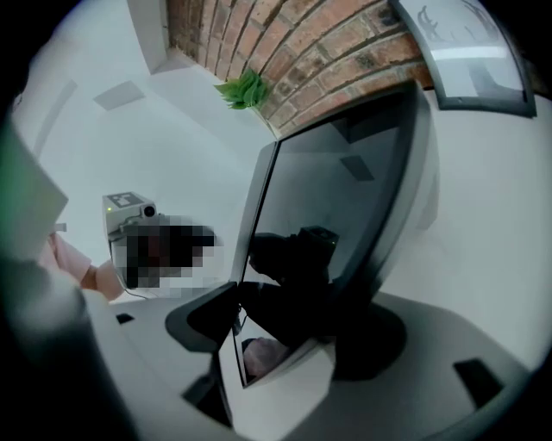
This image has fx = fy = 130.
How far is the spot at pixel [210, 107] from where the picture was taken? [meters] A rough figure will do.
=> 0.37 metres
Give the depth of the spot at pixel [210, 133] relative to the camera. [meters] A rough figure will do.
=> 0.40 metres
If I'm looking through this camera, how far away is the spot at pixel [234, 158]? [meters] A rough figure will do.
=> 0.46 metres
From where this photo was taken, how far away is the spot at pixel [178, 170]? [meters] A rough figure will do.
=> 0.39 metres
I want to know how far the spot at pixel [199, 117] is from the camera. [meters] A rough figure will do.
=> 0.37 metres
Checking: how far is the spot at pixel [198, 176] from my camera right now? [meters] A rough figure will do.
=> 0.43 metres
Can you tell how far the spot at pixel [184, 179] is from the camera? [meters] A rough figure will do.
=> 0.41 metres
